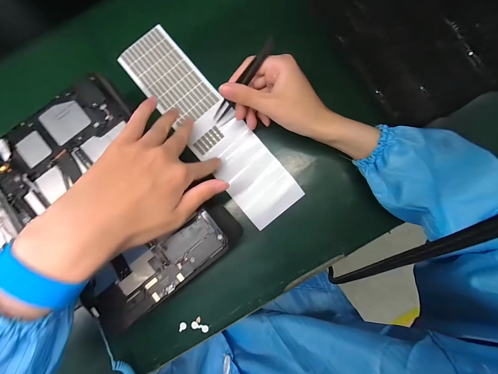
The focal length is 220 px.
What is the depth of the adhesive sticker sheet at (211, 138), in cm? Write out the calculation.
Opposite edges: (138, 40), (283, 212)
Physical span ~ 31.7 cm
Span in the image = sqrt((283 - 138)**2 + (212 - 40)**2) = 225 px
Distance from the camera = focal length * physical span / span in the image = 220 * 31.7 / 225 = 31.0 cm
